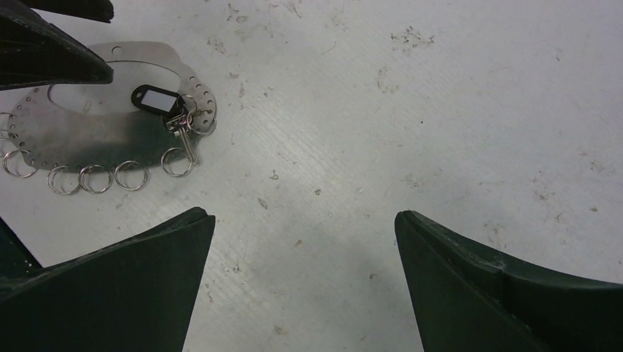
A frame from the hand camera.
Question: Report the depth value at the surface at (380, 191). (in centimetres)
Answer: 25.6 centimetres

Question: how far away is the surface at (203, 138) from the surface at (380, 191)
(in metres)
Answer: 0.151 metres

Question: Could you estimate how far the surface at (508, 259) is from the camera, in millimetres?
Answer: 85 millimetres

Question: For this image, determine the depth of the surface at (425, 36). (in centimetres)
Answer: 28.0 centimetres

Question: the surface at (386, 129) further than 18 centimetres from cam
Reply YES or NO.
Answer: YES

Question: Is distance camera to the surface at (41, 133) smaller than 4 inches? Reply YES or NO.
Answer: NO

